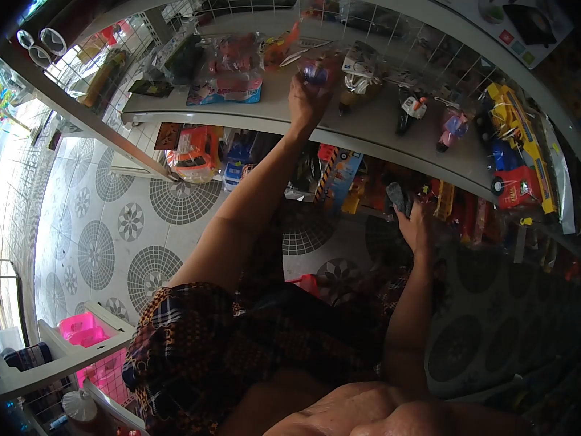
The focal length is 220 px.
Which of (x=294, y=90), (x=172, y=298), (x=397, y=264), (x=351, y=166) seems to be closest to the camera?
(x=172, y=298)

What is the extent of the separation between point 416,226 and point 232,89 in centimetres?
47.3

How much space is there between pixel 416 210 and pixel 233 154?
21.07 inches

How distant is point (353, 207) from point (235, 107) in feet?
1.601

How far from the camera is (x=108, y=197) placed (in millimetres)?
887

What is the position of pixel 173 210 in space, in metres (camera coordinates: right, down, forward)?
(-0.504, -0.034, 0.873)

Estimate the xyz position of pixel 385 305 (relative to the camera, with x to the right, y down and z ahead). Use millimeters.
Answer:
(201, 185, 420)

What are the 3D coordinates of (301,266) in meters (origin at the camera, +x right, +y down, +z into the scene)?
(0.040, 0.184, 0.838)

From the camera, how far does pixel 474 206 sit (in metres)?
0.549

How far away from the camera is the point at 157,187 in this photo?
89.1cm

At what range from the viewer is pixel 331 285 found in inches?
31.94

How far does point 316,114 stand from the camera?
1.229ft

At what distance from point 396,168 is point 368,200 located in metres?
0.147

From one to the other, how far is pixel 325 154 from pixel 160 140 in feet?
1.553

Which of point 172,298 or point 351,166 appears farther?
point 351,166

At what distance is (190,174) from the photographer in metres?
0.675

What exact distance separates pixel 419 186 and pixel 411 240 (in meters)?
0.401

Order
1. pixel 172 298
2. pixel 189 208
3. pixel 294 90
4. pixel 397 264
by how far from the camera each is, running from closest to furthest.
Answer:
pixel 172 298 → pixel 294 90 → pixel 397 264 → pixel 189 208

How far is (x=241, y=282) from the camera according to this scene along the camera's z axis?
1.382 ft

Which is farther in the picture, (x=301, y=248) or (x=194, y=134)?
(x=301, y=248)

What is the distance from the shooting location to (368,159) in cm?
71.8

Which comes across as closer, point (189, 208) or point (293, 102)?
point (293, 102)

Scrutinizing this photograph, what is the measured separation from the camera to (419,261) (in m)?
0.334
